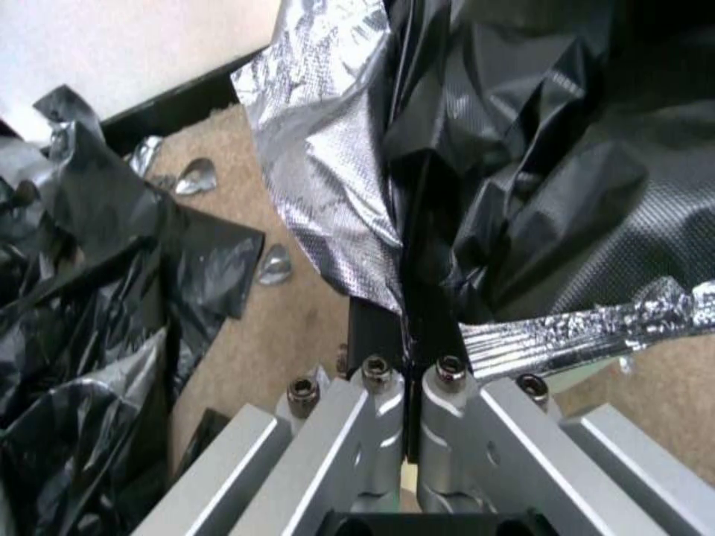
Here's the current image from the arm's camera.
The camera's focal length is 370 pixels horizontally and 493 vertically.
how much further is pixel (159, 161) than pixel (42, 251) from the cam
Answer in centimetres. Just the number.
10.2

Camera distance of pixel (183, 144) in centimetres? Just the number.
55.8

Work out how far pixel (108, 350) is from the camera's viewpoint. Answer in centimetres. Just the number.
37.2

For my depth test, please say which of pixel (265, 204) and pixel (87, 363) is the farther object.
pixel (265, 204)

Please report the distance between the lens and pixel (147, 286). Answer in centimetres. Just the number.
39.2

